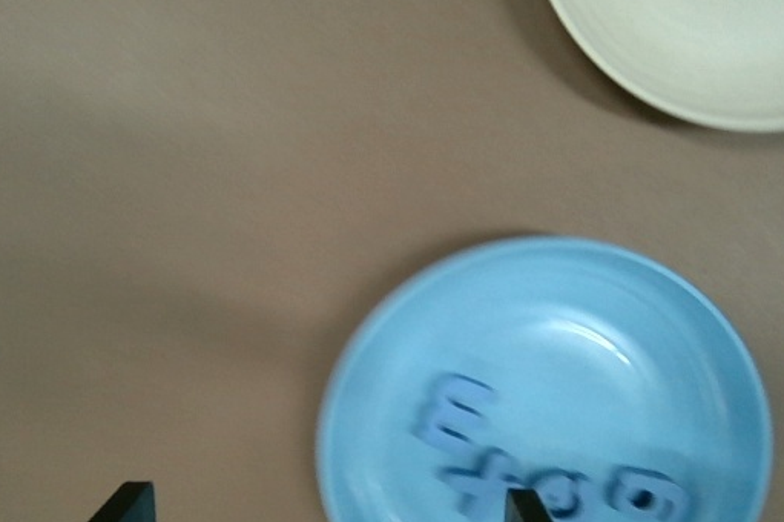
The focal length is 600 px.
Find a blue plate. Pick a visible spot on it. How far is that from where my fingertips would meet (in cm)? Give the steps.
Where the fingertips would meet: at (331, 515), depth ≈ 16.4 cm
Blue plate: at (559, 367), depth ≈ 27.7 cm
Ahead = object depth - fingertip depth = 27.7 - 16.4 = 11.3 cm
Right of the fingertips ≈ 9.9 cm
Down from the fingertips ≈ -2.6 cm
Straight-line distance = sqrt(ahead^2 + right^2 + down^2) = sqrt(11.3^2 + 9.9^2 + (-2.6)^2) = 15.2 cm
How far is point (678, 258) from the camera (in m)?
0.272
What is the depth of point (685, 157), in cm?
26.6
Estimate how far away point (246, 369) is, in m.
0.291
